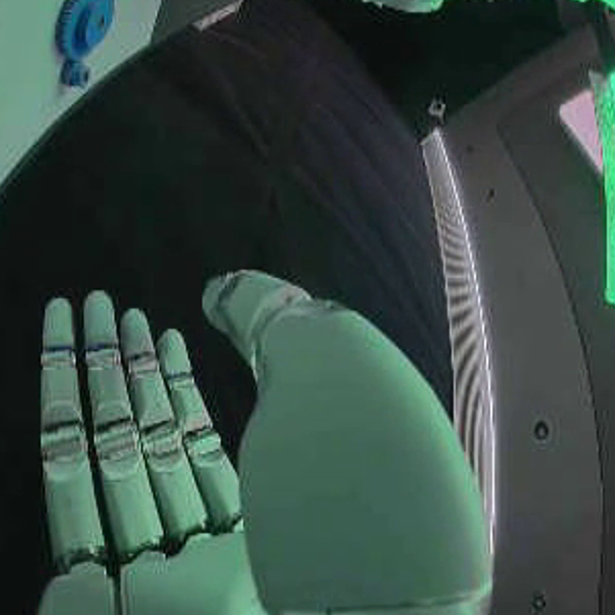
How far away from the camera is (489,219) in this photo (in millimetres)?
1752

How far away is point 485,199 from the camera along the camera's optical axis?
1.82 metres

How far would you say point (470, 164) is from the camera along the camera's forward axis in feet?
6.63

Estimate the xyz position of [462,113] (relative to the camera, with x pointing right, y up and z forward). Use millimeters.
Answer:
(1466, 1474, 2216)

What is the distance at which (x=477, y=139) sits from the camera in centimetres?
200.4

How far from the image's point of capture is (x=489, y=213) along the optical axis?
1760mm

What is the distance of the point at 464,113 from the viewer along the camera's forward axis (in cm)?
219.0

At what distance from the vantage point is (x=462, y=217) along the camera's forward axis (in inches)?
77.84

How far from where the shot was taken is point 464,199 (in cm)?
200.5

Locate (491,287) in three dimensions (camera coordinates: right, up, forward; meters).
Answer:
(1.189, 0.145, 1.607)

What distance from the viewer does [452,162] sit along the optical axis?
2220 mm
